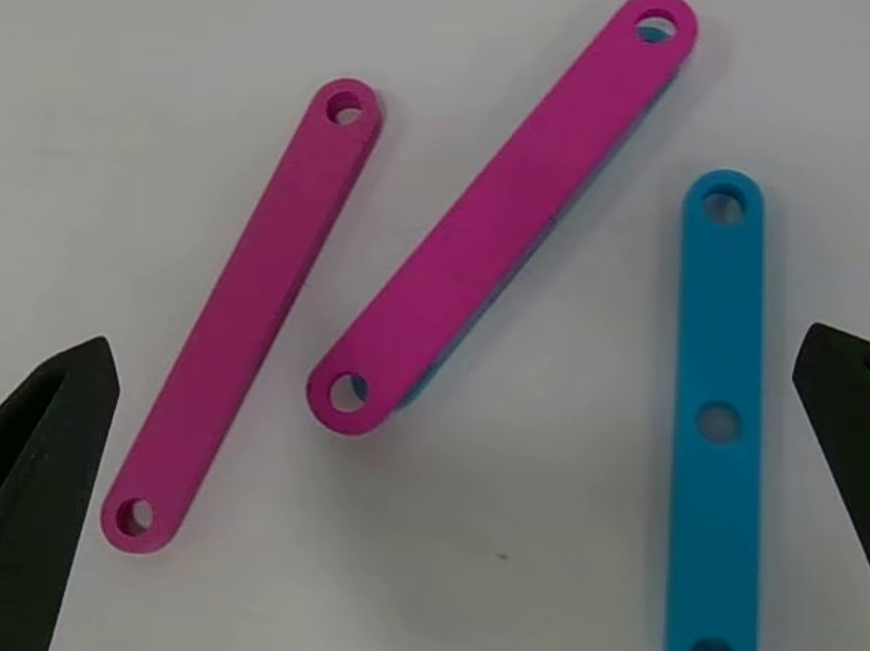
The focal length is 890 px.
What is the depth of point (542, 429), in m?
0.205
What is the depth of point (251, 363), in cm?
21.3
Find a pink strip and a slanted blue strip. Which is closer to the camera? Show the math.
Pink strip: at (323, 158), depth ~ 21.8 cm
Slanted blue strip: at (717, 463), depth ~ 19.0 cm
Depths: 19.0 < 21.8
Answer: slanted blue strip
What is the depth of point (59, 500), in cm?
10.5
